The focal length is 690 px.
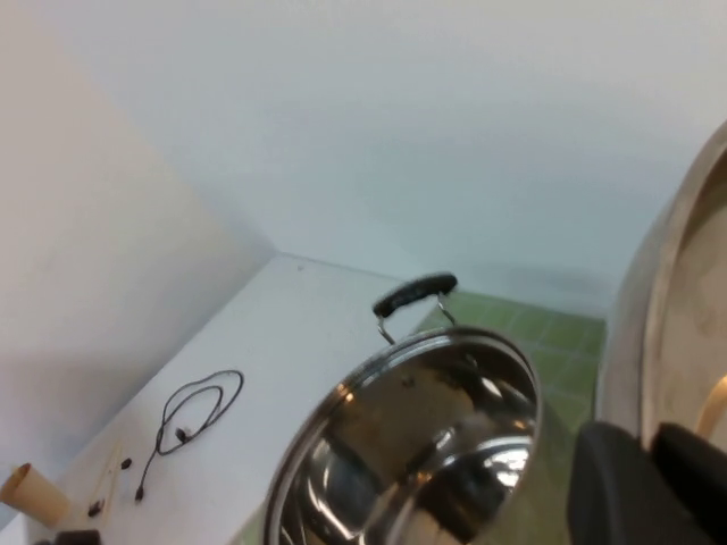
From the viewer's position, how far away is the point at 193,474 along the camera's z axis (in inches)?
36.92

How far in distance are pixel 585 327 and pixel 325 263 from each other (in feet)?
1.969

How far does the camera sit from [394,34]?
1.772ft

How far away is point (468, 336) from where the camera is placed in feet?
1.748

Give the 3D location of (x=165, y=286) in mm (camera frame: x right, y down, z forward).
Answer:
(-393, -2, 1385)

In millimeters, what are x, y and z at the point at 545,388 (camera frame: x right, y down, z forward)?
(164, 90, 616)

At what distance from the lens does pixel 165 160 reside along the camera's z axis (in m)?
1.335

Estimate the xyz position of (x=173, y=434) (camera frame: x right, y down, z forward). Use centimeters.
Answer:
(-28.9, 22.5, 106.3)

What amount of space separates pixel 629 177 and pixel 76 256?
1.080m

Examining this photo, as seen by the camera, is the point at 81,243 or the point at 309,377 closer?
the point at 309,377

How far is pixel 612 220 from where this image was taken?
1.694 ft

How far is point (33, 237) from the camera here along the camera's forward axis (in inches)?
48.64

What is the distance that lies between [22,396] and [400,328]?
0.812m

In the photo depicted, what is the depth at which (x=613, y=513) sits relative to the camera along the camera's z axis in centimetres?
8.8

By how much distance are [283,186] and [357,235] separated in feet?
0.463

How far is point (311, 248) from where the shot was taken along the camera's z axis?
1.128 meters

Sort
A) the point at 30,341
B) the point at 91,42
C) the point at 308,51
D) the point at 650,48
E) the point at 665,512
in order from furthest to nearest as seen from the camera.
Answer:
the point at 30,341
the point at 91,42
the point at 308,51
the point at 650,48
the point at 665,512

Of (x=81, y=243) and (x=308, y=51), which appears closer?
(x=308, y=51)

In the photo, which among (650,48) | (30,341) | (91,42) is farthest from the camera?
(30,341)

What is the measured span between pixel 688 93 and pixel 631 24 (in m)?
0.049

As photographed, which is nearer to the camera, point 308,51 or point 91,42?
point 308,51

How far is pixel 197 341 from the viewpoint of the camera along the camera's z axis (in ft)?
4.236
